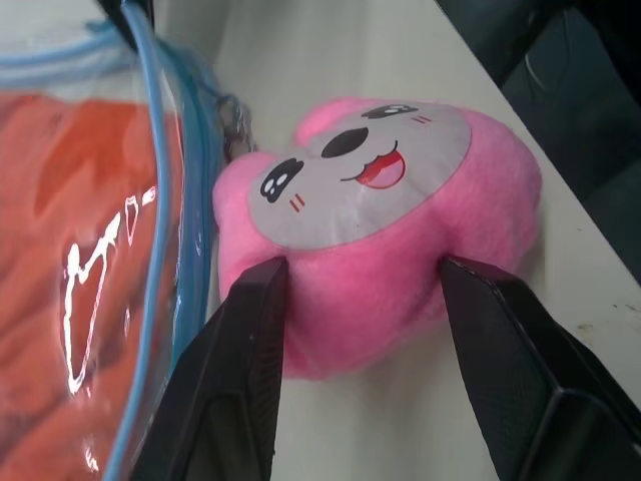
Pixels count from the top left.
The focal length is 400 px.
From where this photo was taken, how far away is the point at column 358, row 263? Approx. 3.6 inches.
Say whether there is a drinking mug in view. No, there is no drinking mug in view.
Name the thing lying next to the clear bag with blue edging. a pink plush toy
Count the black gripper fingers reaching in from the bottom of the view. two
